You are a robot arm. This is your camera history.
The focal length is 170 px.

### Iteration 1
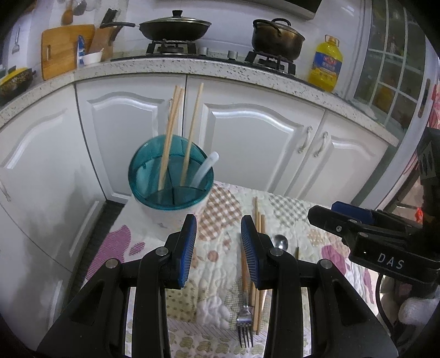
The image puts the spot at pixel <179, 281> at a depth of 7 cm.
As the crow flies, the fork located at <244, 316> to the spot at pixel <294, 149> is 52 cm.

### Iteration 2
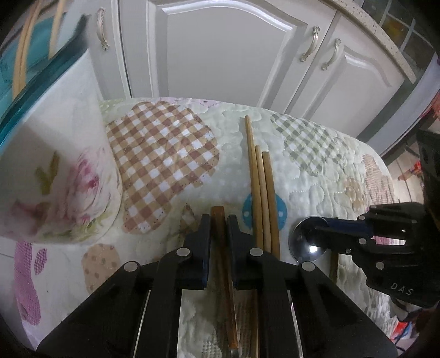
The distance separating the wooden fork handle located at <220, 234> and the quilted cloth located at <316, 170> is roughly 13 cm.
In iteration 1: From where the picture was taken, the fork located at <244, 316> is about 19 cm away.
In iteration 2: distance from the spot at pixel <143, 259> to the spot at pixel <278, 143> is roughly 17 cm
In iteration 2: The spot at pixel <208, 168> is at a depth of 15 cm.
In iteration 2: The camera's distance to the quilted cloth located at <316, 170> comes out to 17 cm.
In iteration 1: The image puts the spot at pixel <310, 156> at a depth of 56 cm.
